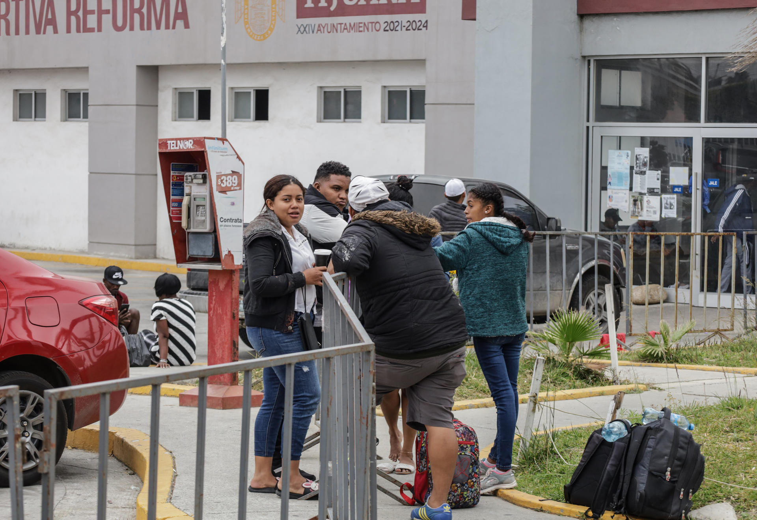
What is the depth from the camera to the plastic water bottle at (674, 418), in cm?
970.3
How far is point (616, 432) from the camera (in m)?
9.523
